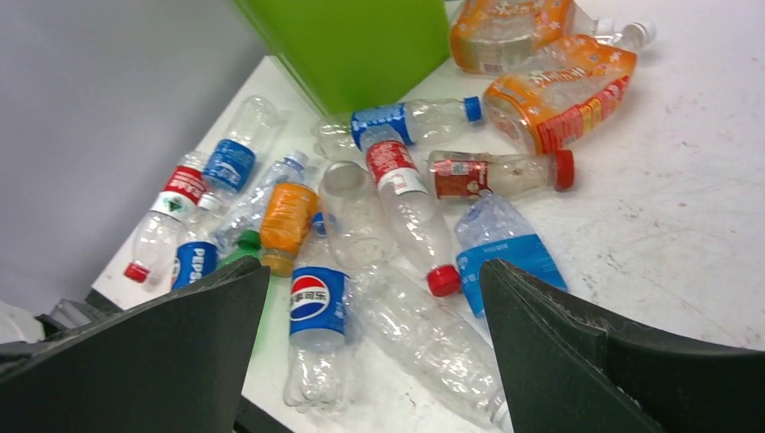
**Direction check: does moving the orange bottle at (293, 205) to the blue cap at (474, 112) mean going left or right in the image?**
right

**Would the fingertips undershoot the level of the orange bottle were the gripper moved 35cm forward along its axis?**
no

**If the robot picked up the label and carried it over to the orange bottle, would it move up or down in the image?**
up

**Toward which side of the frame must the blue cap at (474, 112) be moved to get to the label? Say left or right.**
left

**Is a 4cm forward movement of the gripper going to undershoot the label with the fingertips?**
yes

